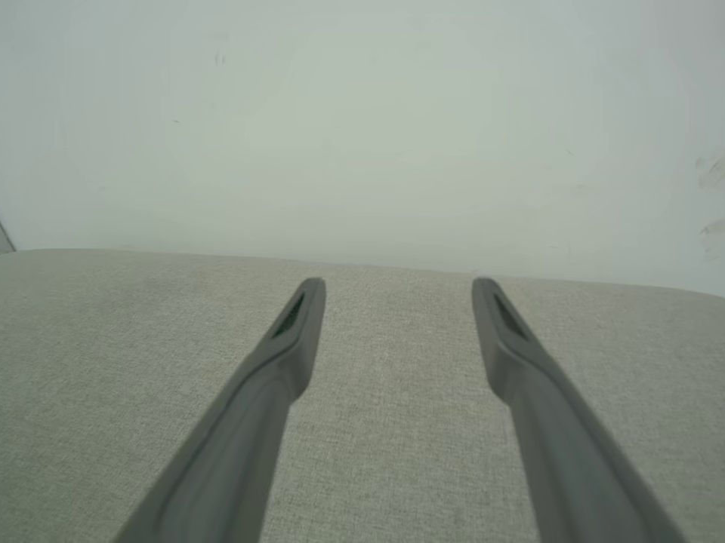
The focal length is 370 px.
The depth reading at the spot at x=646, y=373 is 27.6 cm.
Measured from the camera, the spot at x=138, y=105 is 63.0 cm away.
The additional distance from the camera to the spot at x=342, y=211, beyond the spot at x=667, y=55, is 21.2 cm.
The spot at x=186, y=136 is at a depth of 63.4 cm.
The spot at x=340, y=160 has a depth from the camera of 58.6 cm.
